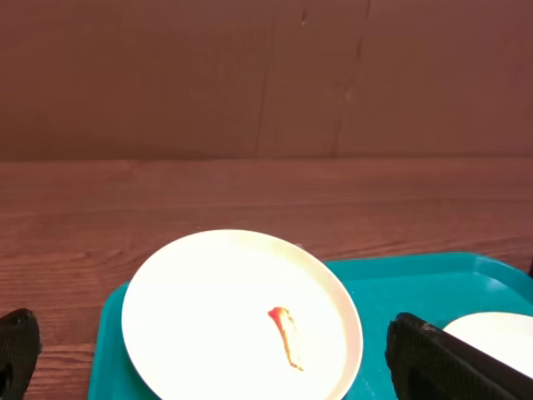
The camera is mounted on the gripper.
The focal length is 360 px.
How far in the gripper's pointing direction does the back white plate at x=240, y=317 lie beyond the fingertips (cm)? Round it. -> 16 centimeters
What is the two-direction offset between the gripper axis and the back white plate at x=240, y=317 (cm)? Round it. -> 2 centimeters to the right, 15 centimeters down
